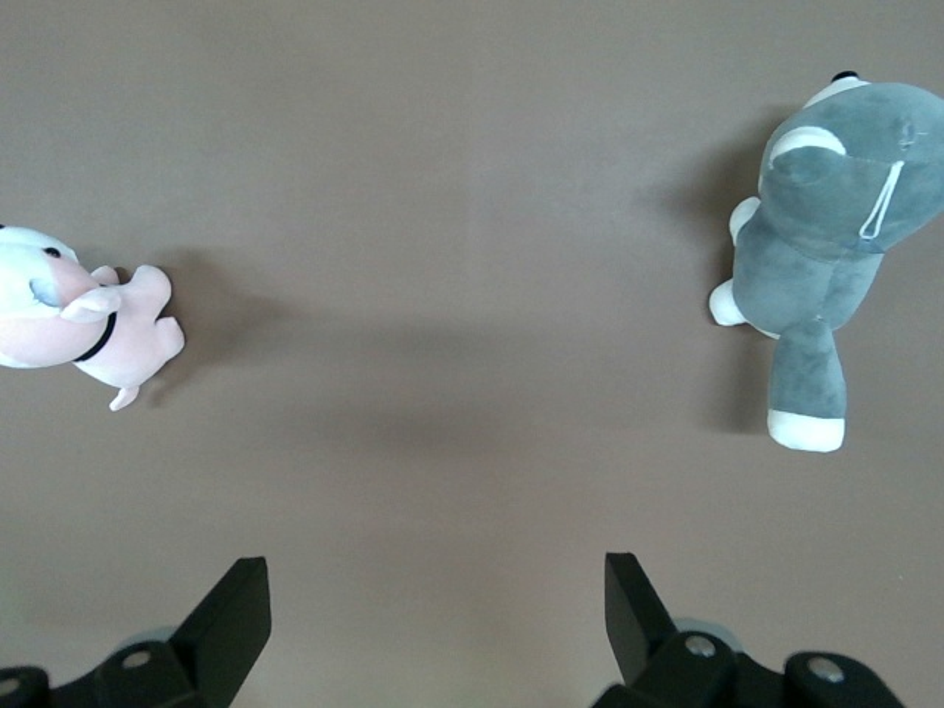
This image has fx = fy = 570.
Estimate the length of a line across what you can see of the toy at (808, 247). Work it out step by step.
True size ≈ 12.0 cm
Edges: (732, 215), (874, 276)
Apparent size = √((874 − 732)² + (276 − 215)²) = 155 px
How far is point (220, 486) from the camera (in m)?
0.618
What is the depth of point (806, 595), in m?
0.562
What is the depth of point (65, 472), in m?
0.639
